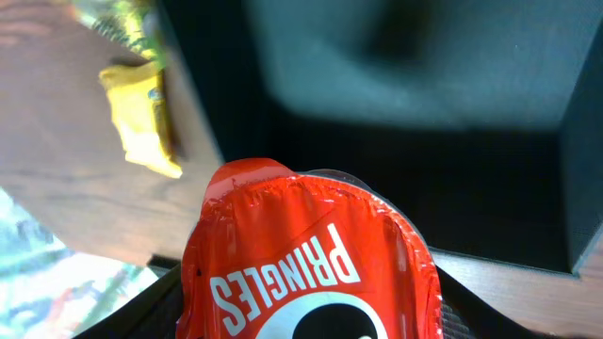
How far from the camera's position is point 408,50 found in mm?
185

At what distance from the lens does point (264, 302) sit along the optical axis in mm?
73

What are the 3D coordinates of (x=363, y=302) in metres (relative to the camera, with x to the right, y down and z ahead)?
(0.015, 0.032, 0.072)

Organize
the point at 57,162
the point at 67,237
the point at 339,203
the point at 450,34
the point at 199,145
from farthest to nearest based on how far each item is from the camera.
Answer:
the point at 67,237
the point at 57,162
the point at 199,145
the point at 450,34
the point at 339,203

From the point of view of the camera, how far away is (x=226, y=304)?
0.074m

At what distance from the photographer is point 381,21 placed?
18.0 cm

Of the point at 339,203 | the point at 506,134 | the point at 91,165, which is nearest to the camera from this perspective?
the point at 339,203

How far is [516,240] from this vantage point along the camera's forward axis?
167 millimetres

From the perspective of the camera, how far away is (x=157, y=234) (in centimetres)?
50.0

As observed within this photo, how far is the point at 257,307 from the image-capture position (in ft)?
0.240

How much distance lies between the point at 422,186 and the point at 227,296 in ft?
0.600

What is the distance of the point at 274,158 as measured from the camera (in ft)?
0.923

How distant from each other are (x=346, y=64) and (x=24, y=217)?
1.062 m

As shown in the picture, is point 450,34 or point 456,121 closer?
point 450,34

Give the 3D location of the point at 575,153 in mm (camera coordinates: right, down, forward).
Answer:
(144, -7, 158)

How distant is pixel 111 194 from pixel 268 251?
0.483m

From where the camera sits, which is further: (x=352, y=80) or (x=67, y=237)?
(x=67, y=237)

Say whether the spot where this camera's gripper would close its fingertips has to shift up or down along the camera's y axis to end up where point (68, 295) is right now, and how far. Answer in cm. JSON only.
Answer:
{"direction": "down", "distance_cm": 38.6}

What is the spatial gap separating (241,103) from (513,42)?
0.553 feet

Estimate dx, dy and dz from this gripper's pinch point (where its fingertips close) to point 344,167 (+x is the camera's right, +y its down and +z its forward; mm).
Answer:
(39, -36, 166)

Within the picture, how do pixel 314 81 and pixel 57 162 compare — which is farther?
pixel 57 162

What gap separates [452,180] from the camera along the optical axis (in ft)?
0.711

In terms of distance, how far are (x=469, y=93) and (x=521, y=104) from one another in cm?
2.9

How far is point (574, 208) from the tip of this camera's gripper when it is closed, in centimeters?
15.1

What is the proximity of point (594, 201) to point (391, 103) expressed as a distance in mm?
118

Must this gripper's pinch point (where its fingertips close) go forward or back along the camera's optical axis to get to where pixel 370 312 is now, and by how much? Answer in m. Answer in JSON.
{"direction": "back", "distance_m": 0.023}

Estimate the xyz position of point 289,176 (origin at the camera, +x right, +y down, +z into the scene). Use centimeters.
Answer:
(-0.2, 0.2, 7.6)
